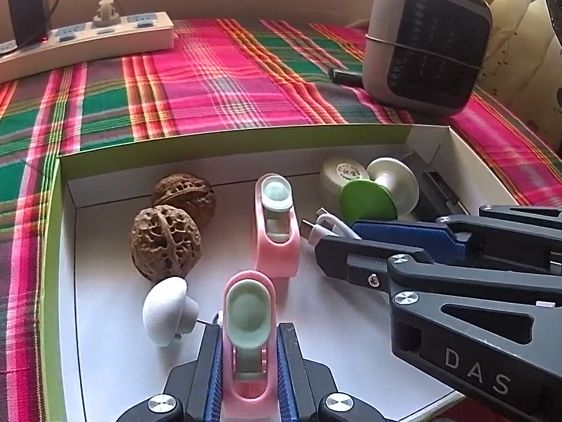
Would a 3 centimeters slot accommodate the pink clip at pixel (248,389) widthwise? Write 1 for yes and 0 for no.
1
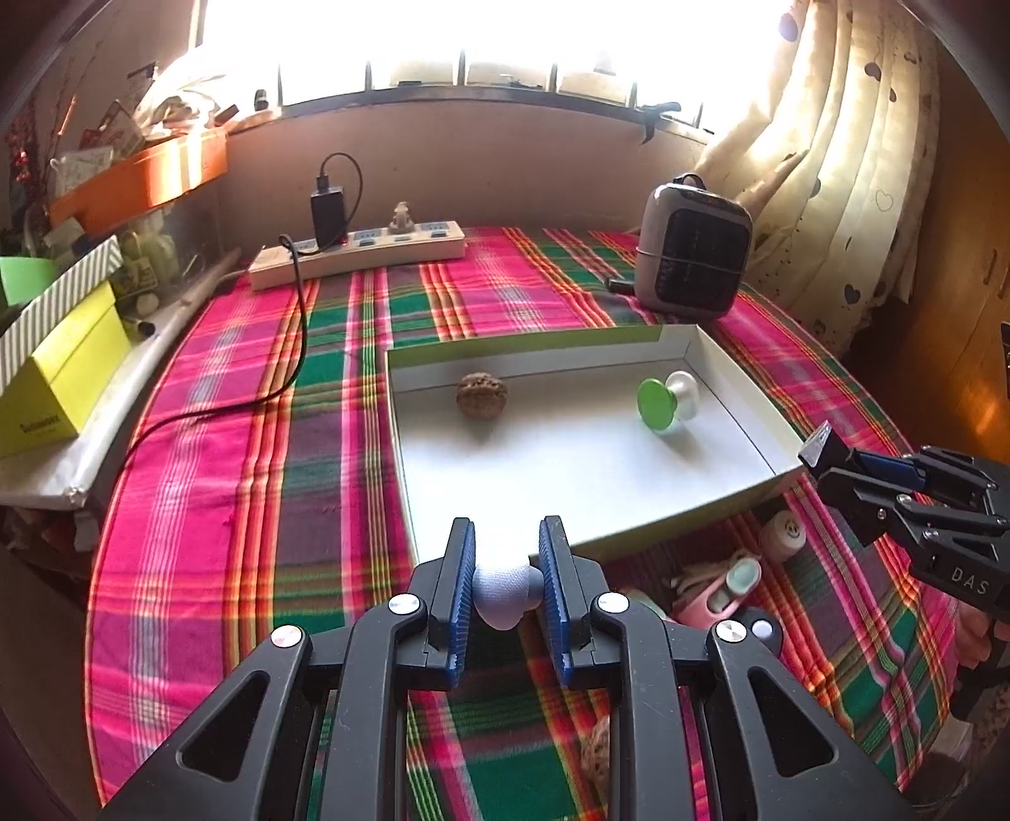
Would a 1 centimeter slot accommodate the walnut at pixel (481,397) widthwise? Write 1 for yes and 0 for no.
0
